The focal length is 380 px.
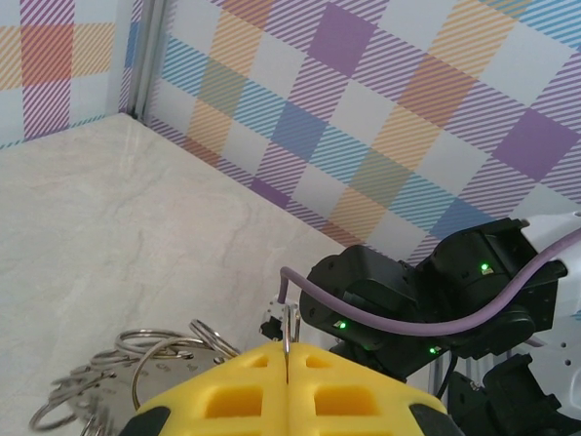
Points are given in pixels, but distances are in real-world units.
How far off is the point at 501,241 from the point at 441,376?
0.35m

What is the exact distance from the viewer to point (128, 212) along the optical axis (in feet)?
1.84

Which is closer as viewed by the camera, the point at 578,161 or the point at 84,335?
the point at 84,335

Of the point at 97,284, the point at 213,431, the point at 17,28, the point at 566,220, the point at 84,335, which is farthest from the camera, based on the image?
the point at 17,28

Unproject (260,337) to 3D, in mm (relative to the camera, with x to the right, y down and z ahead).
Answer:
(-38, 152, 484)

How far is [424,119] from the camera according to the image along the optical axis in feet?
2.10

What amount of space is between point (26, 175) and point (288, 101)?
17.29 inches

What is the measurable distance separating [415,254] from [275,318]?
45.5 cm

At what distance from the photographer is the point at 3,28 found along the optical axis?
490mm

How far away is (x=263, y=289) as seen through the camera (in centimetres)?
55.1

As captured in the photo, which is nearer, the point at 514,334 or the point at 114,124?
the point at 514,334

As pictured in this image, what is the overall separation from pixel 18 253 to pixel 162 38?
0.49 metres

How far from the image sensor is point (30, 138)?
61.6cm

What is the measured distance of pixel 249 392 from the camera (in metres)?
0.07

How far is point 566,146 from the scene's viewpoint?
58.7cm

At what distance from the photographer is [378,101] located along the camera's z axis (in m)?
0.65

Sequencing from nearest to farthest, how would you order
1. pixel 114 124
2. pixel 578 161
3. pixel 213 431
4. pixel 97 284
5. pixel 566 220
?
pixel 213 431
pixel 566 220
pixel 97 284
pixel 578 161
pixel 114 124

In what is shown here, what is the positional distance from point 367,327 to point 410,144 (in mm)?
469

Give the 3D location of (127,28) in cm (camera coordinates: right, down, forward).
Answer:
(-29.6, -34.3, 68.5)

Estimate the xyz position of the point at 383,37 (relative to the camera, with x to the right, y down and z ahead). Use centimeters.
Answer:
(14.8, -28.7, 60.9)

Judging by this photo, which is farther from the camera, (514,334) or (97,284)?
(97,284)

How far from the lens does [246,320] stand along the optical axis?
49.8cm

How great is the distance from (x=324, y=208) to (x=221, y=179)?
21.2cm
